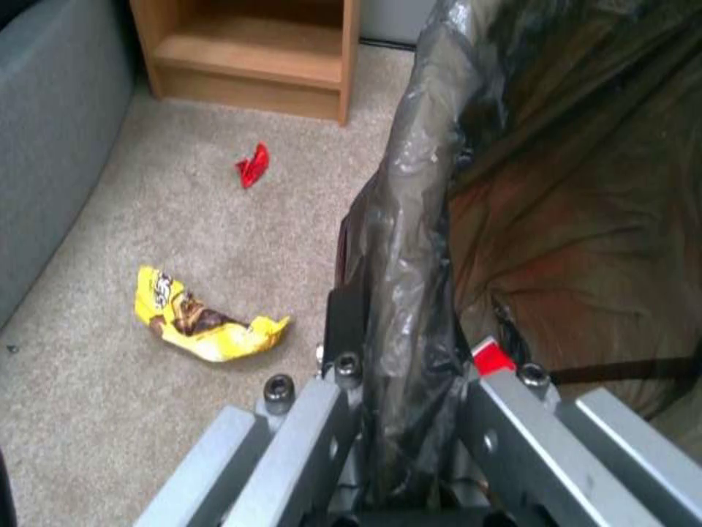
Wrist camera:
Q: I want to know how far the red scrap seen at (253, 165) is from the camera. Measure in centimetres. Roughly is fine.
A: 64 centimetres
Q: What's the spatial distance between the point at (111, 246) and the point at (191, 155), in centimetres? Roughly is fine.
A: 20 centimetres
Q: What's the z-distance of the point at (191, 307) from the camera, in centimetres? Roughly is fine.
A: 43 centimetres
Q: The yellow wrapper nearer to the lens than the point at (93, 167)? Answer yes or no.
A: yes
